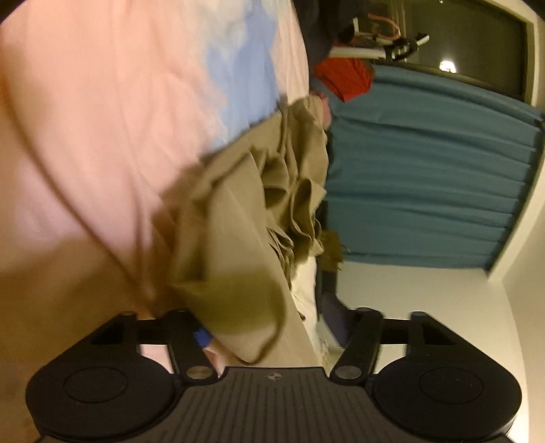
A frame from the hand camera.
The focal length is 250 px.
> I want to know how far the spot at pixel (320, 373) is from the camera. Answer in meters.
0.061
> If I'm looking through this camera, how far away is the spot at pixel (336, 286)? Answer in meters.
1.939
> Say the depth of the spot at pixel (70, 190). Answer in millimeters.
61
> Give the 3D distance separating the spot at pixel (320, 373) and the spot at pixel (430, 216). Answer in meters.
2.085
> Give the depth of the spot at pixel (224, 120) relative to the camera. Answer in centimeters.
16.1
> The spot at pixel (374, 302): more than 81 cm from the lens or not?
Yes
